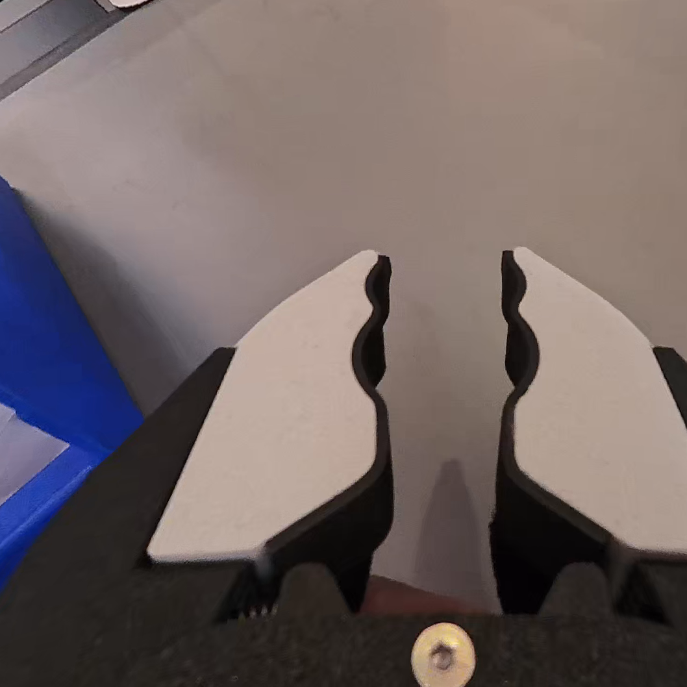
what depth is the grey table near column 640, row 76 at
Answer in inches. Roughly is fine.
9 inches, roughly.

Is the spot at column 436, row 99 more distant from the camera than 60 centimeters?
No.

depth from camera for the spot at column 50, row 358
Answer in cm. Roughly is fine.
Roughly 22 centimeters.

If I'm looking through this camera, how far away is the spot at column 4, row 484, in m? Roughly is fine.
I'd estimate 0.23 meters.

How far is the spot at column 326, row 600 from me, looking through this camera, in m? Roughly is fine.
0.06 meters, roughly.

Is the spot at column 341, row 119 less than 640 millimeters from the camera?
Yes.

